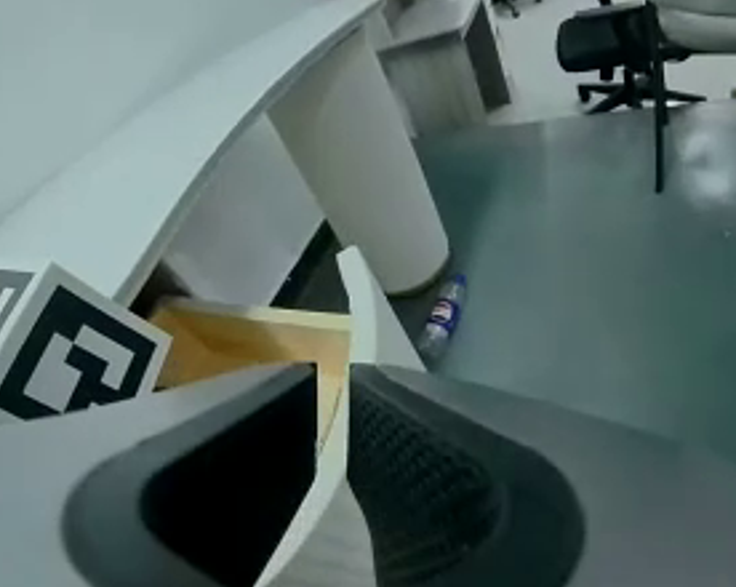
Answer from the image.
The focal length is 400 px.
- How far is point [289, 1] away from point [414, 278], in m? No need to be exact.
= 1.01
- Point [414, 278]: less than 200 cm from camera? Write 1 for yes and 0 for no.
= 1
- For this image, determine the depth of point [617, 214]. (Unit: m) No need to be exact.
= 1.04
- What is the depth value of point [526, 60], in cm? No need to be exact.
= 220
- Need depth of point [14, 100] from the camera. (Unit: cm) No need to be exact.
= 55
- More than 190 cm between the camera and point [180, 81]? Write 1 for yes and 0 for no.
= 0
